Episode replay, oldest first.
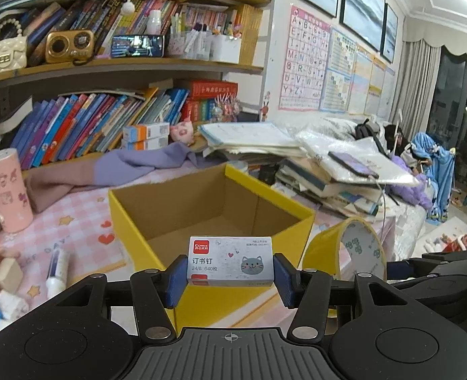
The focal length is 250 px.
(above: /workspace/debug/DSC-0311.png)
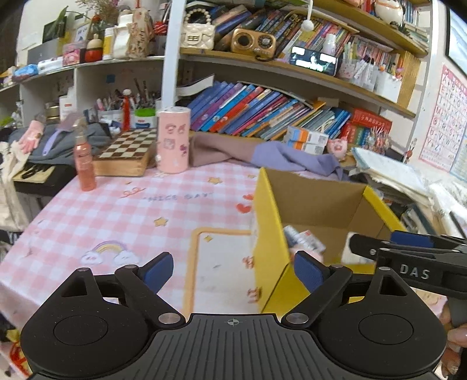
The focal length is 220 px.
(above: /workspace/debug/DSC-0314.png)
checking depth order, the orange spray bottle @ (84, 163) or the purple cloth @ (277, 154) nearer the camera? the orange spray bottle
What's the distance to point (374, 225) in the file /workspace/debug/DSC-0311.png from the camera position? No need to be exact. approximately 0.57 m
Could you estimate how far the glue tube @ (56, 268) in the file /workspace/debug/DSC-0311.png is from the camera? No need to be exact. approximately 0.29 m
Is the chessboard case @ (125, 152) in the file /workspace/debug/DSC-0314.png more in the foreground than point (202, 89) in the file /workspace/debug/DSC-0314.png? yes
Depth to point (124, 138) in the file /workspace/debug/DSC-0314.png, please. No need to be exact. approximately 0.59 m
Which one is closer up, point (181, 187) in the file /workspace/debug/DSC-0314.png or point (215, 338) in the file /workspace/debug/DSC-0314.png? point (215, 338) in the file /workspace/debug/DSC-0314.png
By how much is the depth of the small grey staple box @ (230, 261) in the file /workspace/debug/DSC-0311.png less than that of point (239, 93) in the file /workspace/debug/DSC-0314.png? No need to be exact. 0.53 m
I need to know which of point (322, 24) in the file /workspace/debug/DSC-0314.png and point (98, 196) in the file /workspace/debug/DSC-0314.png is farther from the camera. point (322, 24) in the file /workspace/debug/DSC-0314.png
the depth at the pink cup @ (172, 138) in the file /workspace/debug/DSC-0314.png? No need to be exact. approximately 0.49 m
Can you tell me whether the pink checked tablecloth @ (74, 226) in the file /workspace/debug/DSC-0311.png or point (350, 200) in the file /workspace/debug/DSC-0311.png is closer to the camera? the pink checked tablecloth @ (74, 226) in the file /workspace/debug/DSC-0311.png
